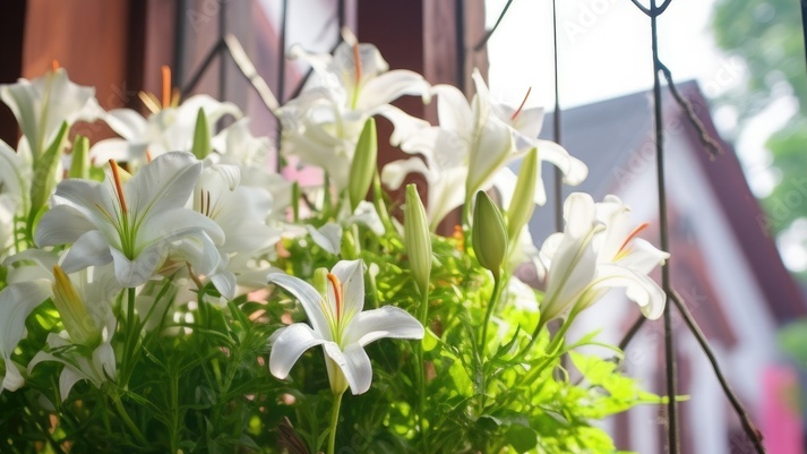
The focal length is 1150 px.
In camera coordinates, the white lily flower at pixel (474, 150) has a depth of 821 millimetres.
